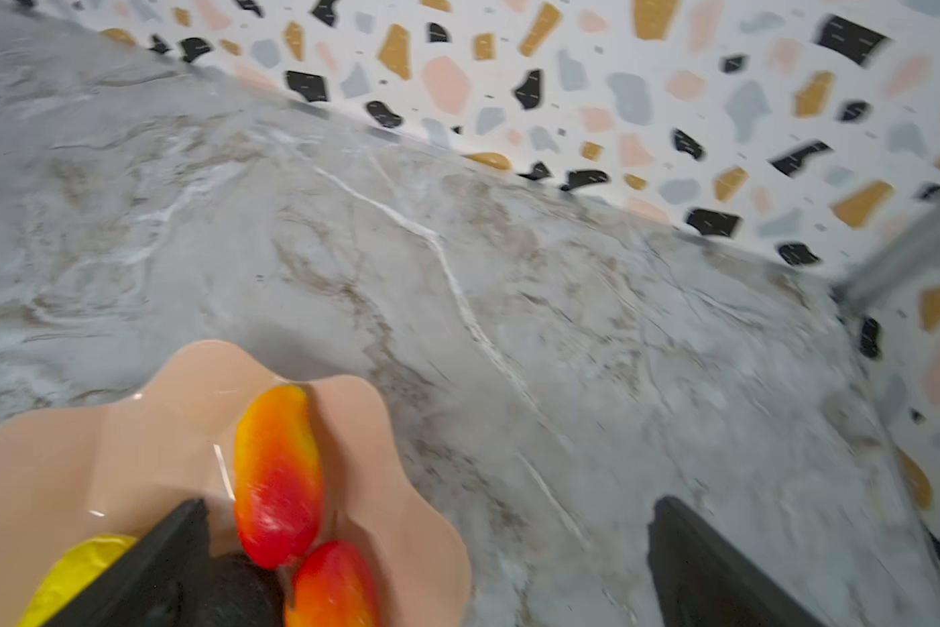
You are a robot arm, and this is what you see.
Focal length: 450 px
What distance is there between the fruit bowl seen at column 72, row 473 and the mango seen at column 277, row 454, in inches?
4.4
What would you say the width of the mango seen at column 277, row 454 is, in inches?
1.6
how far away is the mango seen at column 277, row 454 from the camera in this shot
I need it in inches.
8.9
